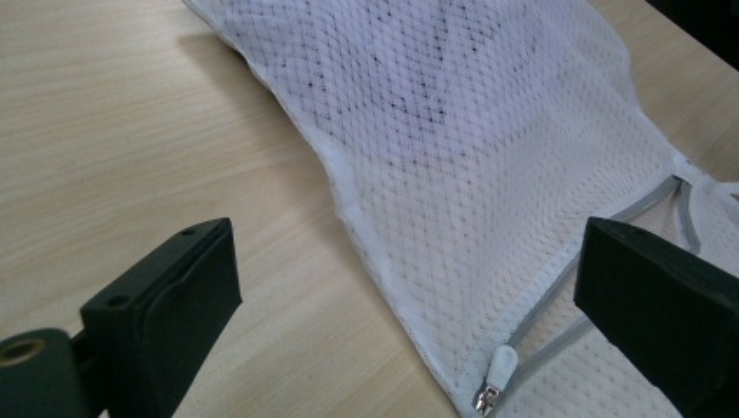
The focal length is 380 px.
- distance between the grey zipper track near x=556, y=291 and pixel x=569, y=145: 4.1 inches
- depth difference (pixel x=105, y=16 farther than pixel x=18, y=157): 2.0 inches
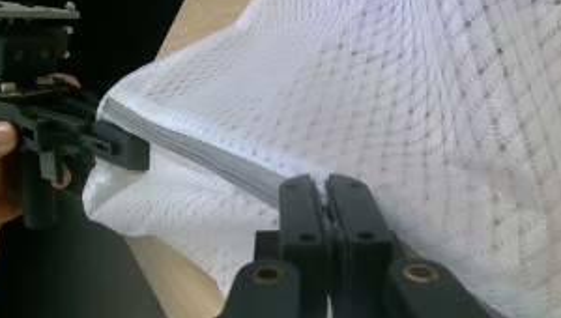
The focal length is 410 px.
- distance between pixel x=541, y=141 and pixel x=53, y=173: 10.5 inches
